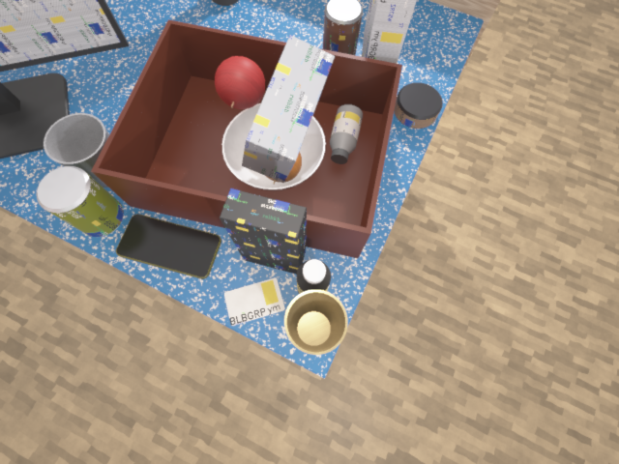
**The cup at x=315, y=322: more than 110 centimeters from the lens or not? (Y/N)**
N.

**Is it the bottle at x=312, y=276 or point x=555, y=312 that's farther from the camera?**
Point x=555, y=312.

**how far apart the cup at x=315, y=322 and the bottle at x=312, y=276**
11.4 centimeters.

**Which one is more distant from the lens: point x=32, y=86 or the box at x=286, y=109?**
Point x=32, y=86.

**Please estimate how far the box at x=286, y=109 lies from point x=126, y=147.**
26.9 centimeters.

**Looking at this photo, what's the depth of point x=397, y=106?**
66.6 centimeters.

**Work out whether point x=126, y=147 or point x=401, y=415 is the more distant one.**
Point x=401, y=415.

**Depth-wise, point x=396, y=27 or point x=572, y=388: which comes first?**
Point x=396, y=27.

